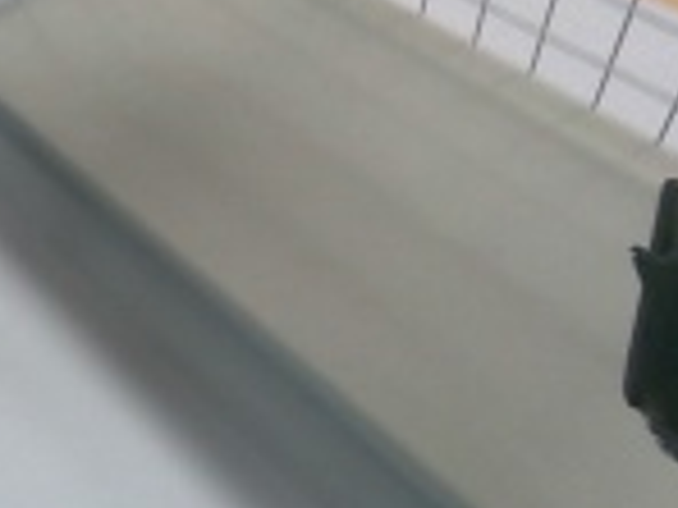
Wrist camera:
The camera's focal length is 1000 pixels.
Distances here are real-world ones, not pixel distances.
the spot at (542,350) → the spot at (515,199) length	0.058 metres
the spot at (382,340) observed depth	0.311 metres
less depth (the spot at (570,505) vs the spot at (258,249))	the spot at (570,505)
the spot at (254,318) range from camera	0.312 metres
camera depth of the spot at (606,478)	0.291 metres
